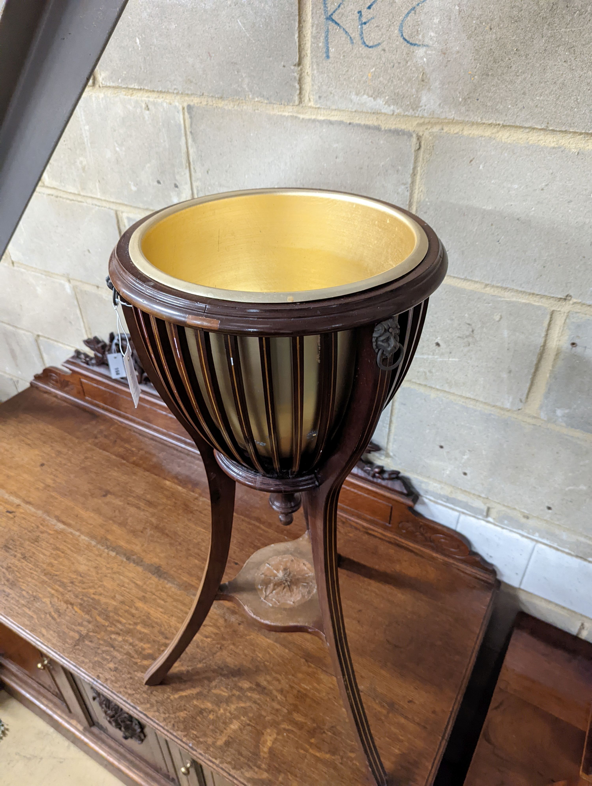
- What's the straight distance from the carved floral ornament located at column 119, row 718 over to the gold metal liner located at column 277, row 245?
- The distance is about 62.8cm.
- What length does the paper auction tag located at column 131, row 375 have?
- It's 6.4cm long.
- How much does the gold metal liner located at column 277, row 245 measure along its longest side?
- Roughly 30.9cm.
- Which one is more in the foreground, the gold metal liner located at column 277, row 245 or the carved floral ornament located at column 119, row 718?
- The gold metal liner is closest.
